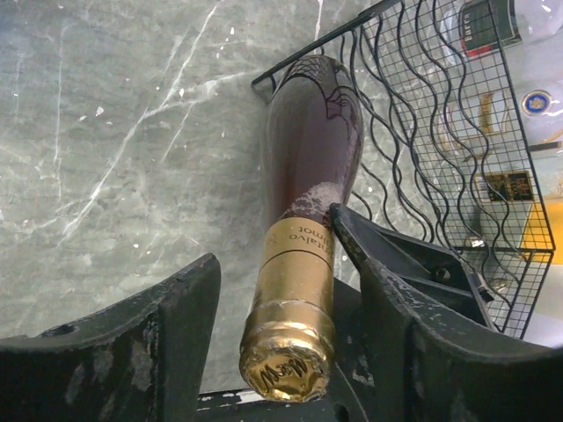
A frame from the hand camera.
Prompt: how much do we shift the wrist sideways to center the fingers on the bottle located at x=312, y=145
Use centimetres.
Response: right: 0.9cm

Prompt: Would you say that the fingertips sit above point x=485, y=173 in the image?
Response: no

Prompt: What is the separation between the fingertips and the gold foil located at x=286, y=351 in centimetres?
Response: around 4.8cm

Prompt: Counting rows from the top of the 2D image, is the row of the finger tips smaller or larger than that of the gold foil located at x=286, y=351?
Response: smaller

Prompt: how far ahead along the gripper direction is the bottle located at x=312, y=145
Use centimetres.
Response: around 7.3cm

